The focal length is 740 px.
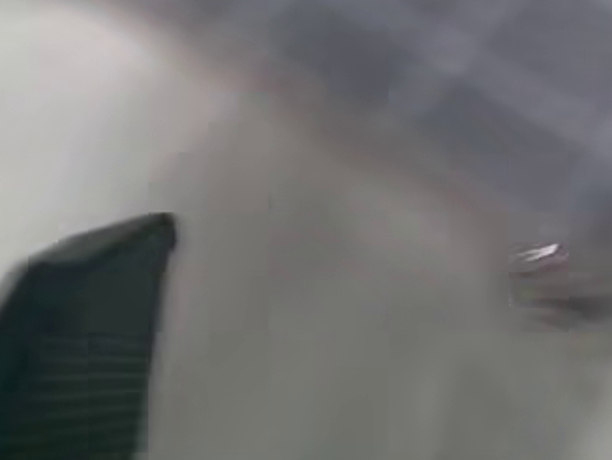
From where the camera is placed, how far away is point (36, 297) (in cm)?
7.3

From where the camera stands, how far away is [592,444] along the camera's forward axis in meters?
0.134

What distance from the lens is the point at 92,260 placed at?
7.9 centimetres

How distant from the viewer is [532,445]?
13.9 centimetres

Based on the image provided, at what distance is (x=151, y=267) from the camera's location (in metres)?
0.095

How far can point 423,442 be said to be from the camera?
0.146m
